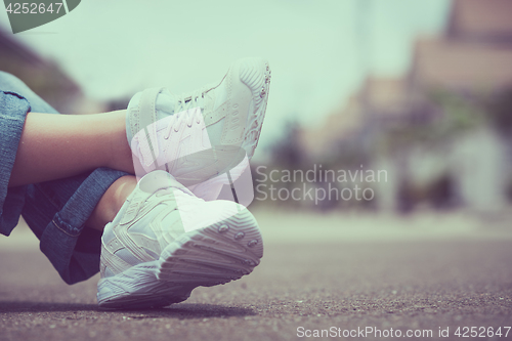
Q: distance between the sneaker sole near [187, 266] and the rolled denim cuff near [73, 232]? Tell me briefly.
Roughly 209mm in a straight line.
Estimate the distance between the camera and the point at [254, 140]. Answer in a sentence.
The depth is 982mm.
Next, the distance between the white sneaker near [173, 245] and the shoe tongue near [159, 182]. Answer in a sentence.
They're about 119mm apart.
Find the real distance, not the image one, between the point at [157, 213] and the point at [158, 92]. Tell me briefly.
Best guess: 171mm.
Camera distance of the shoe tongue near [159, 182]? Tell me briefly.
Looks like 935mm.
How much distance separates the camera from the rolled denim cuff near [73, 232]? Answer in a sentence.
It's about 991mm away.
